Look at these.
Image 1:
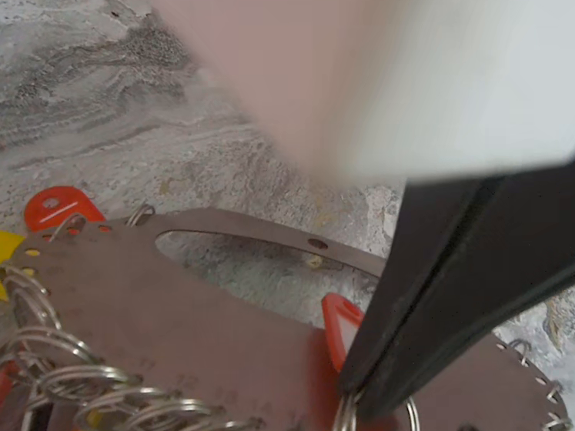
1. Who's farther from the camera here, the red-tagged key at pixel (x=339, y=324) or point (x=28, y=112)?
Point (x=28, y=112).
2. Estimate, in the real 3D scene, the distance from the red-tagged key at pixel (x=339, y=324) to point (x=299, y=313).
~0.063 metres.
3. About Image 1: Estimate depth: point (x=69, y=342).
~0.133 metres.
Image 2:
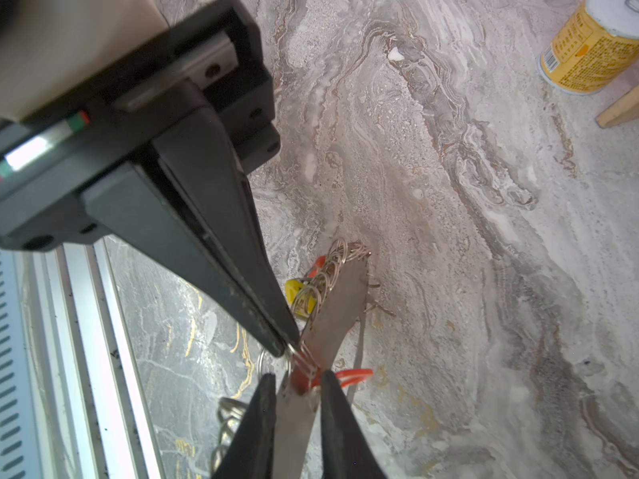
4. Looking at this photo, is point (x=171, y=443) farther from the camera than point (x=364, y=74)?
No.
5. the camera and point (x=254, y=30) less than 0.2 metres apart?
Yes.
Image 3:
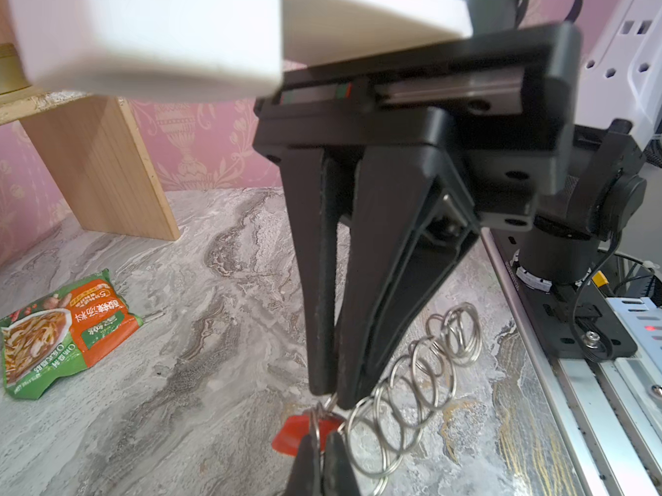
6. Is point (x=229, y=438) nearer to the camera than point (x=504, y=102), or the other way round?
Point (x=504, y=102).
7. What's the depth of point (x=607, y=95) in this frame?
~0.263 metres.
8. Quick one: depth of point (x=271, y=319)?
~0.357 metres.
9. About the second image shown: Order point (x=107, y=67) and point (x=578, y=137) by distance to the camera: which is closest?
Point (x=107, y=67).
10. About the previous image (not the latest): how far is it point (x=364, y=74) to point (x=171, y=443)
~0.402 metres.
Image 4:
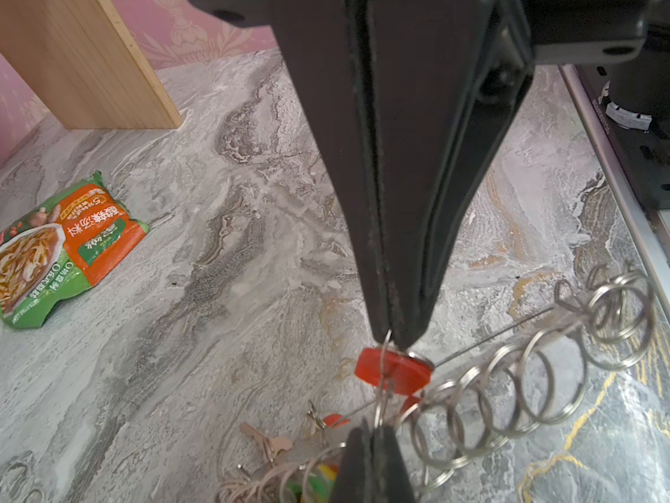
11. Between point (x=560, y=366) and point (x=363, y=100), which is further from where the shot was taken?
Point (x=560, y=366).
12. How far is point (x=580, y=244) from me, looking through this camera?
~0.253 metres.
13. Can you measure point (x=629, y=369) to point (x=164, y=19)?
~0.727 metres.
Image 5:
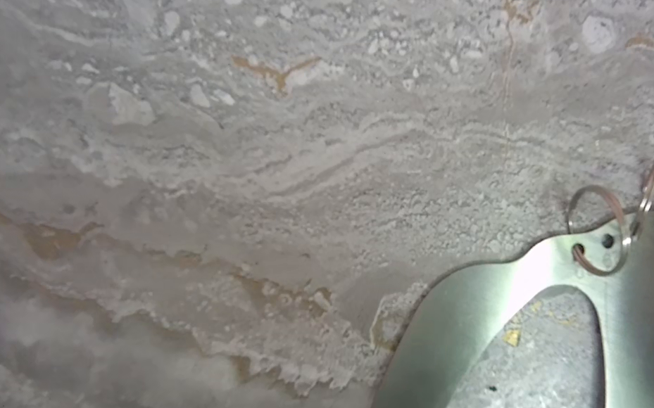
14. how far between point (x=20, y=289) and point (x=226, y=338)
~0.046 metres.
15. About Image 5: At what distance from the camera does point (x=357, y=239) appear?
~0.126 metres.
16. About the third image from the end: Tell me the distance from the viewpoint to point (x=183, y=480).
~0.238 metres.
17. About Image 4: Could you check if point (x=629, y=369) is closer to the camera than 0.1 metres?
No.
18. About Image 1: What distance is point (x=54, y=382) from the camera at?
~0.131 metres.
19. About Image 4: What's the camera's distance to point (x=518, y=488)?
~0.192 metres.
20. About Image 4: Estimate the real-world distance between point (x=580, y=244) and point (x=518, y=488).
~0.148 metres.
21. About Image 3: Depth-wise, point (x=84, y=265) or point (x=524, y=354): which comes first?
Point (x=524, y=354).
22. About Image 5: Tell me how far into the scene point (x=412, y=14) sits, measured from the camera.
~0.127 metres.
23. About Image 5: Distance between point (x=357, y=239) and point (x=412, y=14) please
~0.057 metres.
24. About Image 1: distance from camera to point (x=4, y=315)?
~0.204 metres.
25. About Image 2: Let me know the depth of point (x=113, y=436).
~0.215 metres.
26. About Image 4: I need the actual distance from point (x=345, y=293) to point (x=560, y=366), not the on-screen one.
~0.141 metres.
